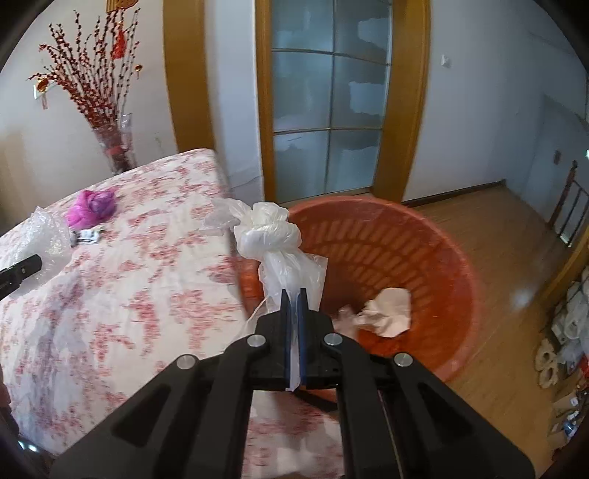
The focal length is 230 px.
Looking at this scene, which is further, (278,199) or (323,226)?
(278,199)

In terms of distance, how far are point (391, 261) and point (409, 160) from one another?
50.49 inches

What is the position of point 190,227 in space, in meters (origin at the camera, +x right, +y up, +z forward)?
(-0.131, 0.018, 0.267)

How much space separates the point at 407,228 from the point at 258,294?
0.790ft

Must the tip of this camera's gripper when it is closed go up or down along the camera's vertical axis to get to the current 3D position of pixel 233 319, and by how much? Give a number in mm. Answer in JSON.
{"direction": "down", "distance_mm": 29}

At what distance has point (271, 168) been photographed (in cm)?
102.4

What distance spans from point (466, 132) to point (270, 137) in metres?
1.733

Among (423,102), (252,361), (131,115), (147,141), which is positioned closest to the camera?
(252,361)

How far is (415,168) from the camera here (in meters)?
1.410

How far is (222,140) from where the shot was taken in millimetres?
864

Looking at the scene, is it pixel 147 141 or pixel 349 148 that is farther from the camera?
pixel 349 148

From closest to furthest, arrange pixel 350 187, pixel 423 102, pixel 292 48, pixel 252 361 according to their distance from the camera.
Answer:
pixel 252 361 < pixel 292 48 < pixel 423 102 < pixel 350 187

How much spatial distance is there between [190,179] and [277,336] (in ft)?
1.213

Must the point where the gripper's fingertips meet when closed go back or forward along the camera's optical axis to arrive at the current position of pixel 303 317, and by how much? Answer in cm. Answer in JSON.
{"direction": "back", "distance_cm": 3.4}

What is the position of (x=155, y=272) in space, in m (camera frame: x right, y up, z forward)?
(-0.148, -0.034, 0.210)

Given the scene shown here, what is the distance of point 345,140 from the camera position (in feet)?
4.628

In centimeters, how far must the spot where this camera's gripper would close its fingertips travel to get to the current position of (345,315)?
32.6

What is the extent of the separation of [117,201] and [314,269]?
0.405m

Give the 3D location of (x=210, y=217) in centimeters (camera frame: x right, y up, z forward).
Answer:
(-6.4, 1.8, 16.7)

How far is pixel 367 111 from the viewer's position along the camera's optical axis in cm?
130.9

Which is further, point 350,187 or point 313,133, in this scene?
point 350,187

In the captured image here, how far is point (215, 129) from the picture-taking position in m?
0.823

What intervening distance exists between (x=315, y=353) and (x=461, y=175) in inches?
95.34

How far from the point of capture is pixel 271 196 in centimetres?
112.4

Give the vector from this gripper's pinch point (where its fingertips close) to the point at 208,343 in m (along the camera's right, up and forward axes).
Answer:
(-0.068, -0.045, 0.029)

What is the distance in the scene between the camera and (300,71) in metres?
1.011

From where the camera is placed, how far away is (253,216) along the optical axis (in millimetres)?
147
